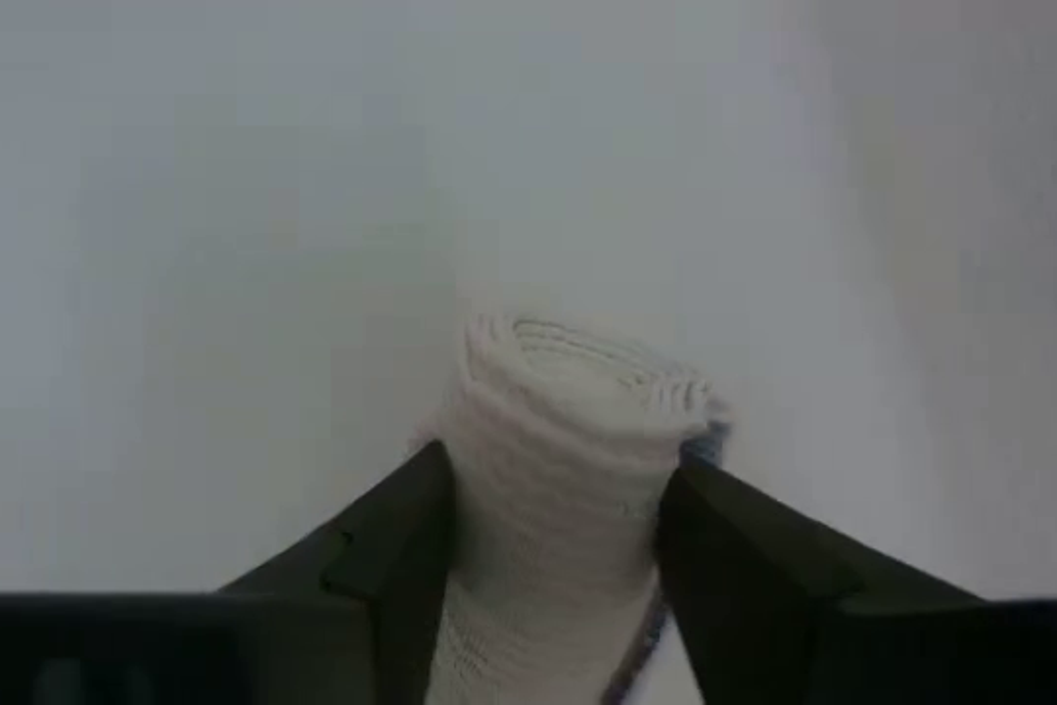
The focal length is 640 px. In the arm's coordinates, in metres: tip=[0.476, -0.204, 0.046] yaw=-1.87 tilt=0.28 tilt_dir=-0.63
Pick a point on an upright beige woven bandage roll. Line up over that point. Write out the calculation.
Upright beige woven bandage roll: at (558, 488)
Where the gripper would land: (549, 465)
Gap right in the image ≈ -0.001 m
Gap up in the image ≈ 0.001 m
Image right, in the arm's axes = (cos(yaw), sin(yaw)) = (cos(-1.87), sin(-1.87)) = (-0.295, -0.956)
Image up, in the arm's axes = (-sin(yaw), cos(yaw)) = (0.956, -0.295)
Move = gap right × image right + gap up × image up = -0.001 × (-0.295, -0.956) + 0.001 × (0.956, -0.295) = (0.001, 0.001) m
Goal = tip + move = (0.476, -0.204) + (0.001, 0.001) = (0.477, -0.203) m
Distance to move = √(0.001² + 0.001²) = 0.001 m
Lined up to begin with (within 0.02 m)? 0.001 < 0.02, so yes
